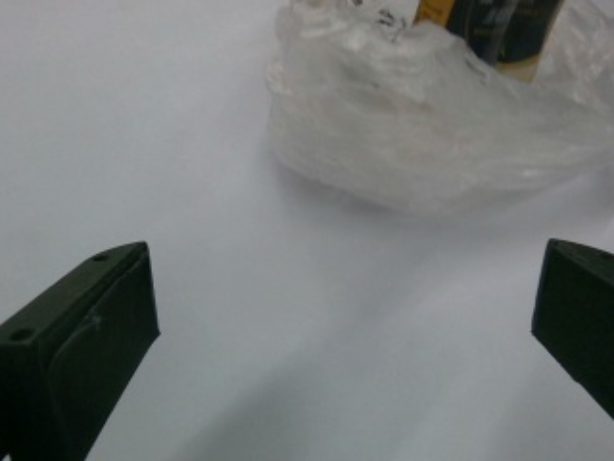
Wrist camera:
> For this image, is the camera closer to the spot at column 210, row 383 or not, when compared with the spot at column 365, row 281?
Yes.
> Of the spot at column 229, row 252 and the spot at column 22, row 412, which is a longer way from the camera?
The spot at column 229, row 252.
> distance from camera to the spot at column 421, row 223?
20.8 centimeters.
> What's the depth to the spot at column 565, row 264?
8.4 centimeters.
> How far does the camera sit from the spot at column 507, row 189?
23.1 centimeters.
